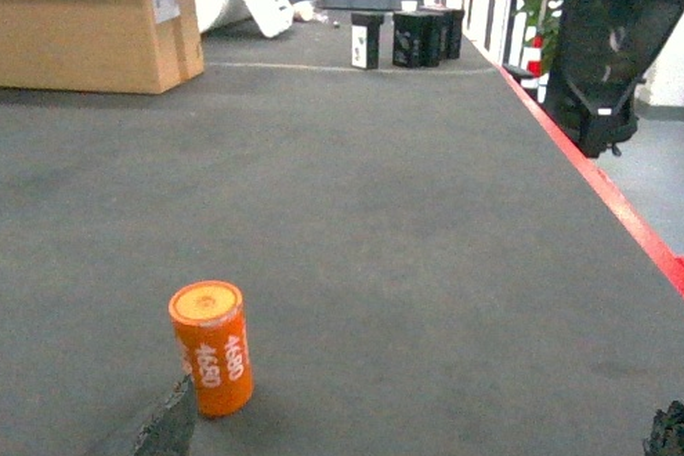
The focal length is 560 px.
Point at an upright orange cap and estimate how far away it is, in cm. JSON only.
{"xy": [212, 348], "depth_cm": 34.4}
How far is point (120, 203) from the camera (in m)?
0.68
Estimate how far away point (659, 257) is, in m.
0.59
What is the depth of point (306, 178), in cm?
76.8
